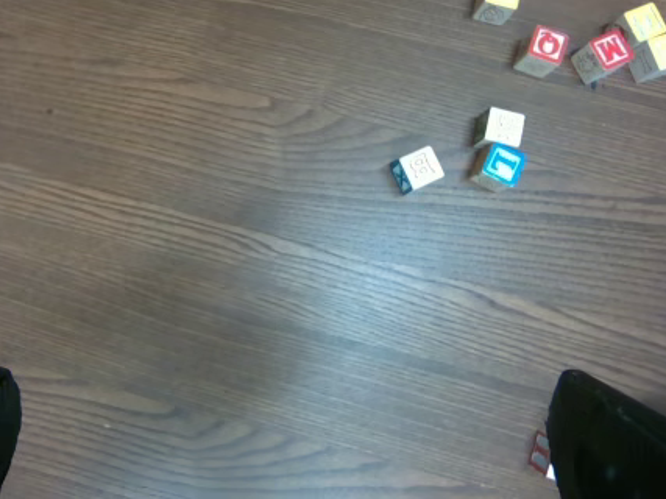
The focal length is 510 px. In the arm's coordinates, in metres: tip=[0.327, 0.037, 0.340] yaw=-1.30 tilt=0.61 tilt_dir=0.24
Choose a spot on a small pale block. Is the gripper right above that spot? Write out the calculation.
Small pale block: at (418, 170)
Going straight down, the gripper lands at: (265, 319)
Offset right in the image ≈ 0.127 m
Offset up in the image ≈ 0.126 m
Image right, in the arm's axes = (cos(yaw), sin(yaw)) = (cos(-1.30), sin(-1.30)) = (0.267, -0.964)
Image up, in the arm's axes = (-sin(yaw), cos(yaw)) = (0.964, 0.267)
Move = offset right × image right + offset up × image up = 0.127 × (0.267, -0.964) + 0.126 × (0.964, 0.267) = (0.155, -0.089) m
New position = tip + move = (0.327, 0.037) + (0.155, -0.089) = (0.482, -0.052) m
Length of the move = √(0.155² + (-0.089)²) = 0.179 m
Lined up (within 0.02 m)? 0.179 ≥ 0.02, so no
